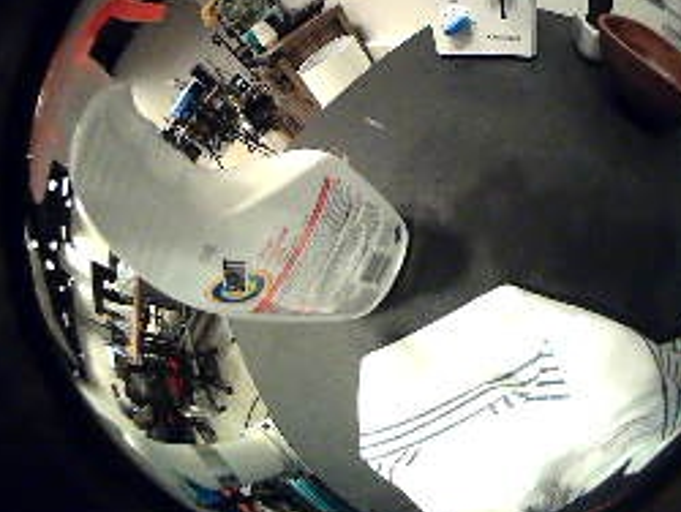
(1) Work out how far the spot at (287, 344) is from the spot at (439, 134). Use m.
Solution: Approx. 0.301 m
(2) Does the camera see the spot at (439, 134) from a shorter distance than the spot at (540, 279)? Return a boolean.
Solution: False
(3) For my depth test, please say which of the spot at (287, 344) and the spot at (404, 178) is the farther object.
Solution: The spot at (287, 344)
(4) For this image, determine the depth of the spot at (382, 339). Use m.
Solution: Approx. 0.182 m
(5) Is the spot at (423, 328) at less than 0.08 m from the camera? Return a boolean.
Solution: False
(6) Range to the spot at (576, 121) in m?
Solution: Approx. 0.083 m
